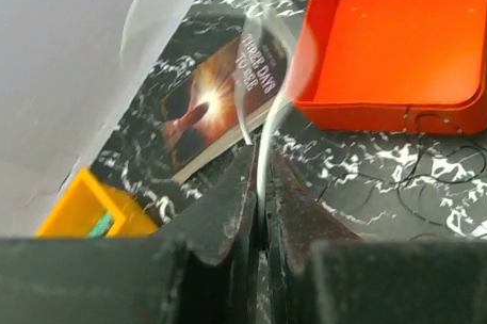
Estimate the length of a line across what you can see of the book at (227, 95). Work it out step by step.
Actual span ≈ 19.5 cm
Edge pixels: (164, 142), (285, 52)
Span in the image = √((285 − 164)² + (142 − 52)²) = 151 px
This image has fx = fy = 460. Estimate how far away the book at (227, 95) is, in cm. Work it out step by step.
Distance = focal length × actual span ÷ span in the image = 460 × 19.5 ÷ 151 = 59.4 cm
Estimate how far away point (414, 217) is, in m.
0.40
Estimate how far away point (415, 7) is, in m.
0.49
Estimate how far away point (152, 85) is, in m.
0.69
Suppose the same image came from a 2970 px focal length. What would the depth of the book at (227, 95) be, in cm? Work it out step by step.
Distance = focal length × actual span ÷ span in the image = 2970 × 19.5 ÷ 151 = 383.5 cm
